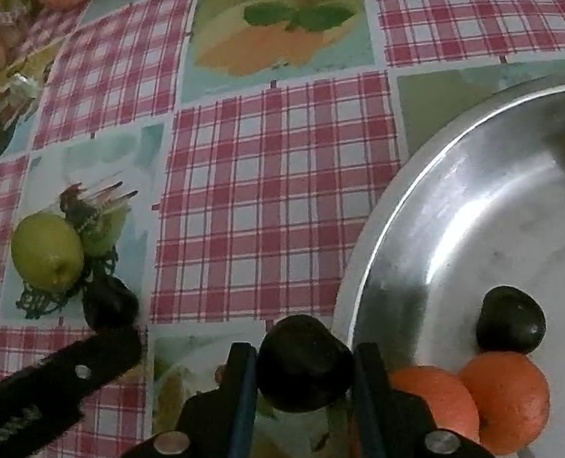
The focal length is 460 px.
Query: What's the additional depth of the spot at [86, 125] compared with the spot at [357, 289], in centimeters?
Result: 12.6 cm
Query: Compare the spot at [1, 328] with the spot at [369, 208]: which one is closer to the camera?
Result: The spot at [369, 208]
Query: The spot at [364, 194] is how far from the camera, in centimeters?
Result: 19.8 cm
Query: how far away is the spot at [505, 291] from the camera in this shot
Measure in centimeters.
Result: 14.9 cm
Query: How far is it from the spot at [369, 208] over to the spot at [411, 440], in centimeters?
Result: 12.6 cm
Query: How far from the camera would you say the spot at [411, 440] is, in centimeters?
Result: 8.0 cm
